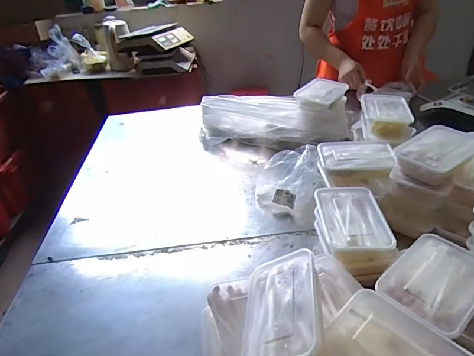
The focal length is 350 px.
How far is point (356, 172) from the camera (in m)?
0.762
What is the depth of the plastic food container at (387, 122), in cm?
87.3
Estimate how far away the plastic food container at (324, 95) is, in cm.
97.0
